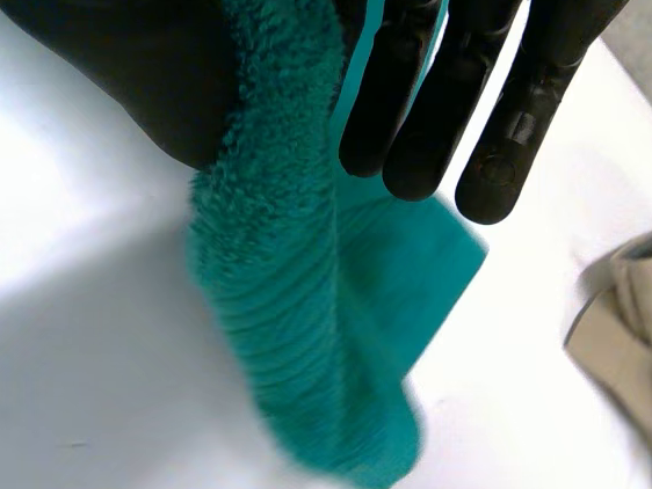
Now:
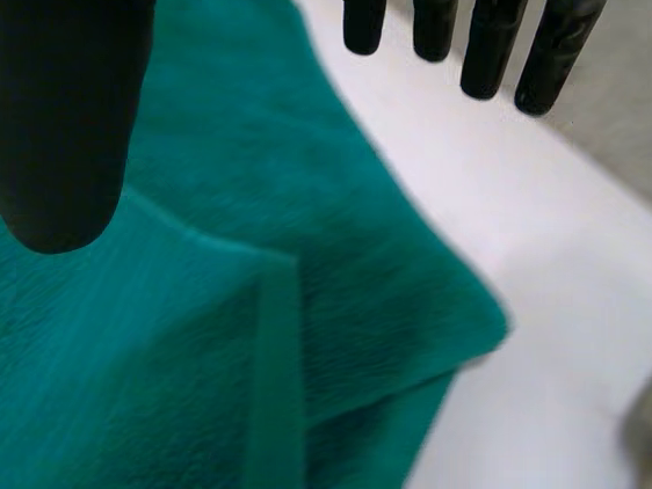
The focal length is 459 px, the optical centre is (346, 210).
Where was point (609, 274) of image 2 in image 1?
[611, 166]
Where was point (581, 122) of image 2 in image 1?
[626, 28]
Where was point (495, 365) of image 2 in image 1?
hidden
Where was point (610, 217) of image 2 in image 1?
[626, 122]
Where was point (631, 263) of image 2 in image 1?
[632, 163]
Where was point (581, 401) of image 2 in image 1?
[563, 247]
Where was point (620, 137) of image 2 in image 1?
out of view
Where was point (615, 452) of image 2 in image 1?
[578, 284]
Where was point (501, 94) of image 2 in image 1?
out of view
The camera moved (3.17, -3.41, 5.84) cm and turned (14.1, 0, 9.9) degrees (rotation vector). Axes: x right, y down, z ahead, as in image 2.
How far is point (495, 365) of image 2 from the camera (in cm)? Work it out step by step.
Same point in image 1: hidden, so can't triangulate
Depth by eye ≈ 26.8 cm
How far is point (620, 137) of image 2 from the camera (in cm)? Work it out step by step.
Same point in image 1: out of view, so can't triangulate
Depth by eye ≈ 56.9 cm
